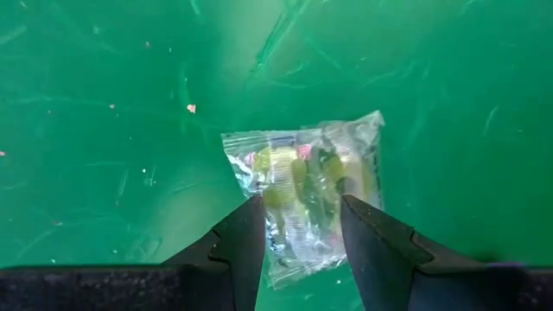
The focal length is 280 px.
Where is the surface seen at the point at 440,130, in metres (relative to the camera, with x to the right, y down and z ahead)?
(0.081, -0.014, 0.139)

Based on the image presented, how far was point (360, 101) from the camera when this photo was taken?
12.1 centimetres

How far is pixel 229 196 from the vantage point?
0.393ft

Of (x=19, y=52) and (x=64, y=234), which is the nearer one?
(x=19, y=52)

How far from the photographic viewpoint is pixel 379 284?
0.074m

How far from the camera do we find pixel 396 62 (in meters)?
0.119

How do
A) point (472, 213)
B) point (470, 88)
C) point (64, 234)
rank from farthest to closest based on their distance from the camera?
point (472, 213) > point (470, 88) > point (64, 234)

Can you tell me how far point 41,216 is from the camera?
0.332 ft

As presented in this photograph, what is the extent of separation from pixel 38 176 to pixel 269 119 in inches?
3.32

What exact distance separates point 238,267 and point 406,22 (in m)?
0.113

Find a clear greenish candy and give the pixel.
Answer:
[299, 183]

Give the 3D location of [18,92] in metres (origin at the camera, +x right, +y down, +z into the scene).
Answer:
(-0.081, -0.021, 0.086)

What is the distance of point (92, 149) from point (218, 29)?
0.061m

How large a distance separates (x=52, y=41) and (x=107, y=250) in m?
0.079

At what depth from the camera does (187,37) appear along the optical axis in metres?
0.094

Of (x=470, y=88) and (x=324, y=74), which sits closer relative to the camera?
(x=324, y=74)

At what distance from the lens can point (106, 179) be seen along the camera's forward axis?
0.338 ft

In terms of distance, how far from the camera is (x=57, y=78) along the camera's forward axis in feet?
0.288
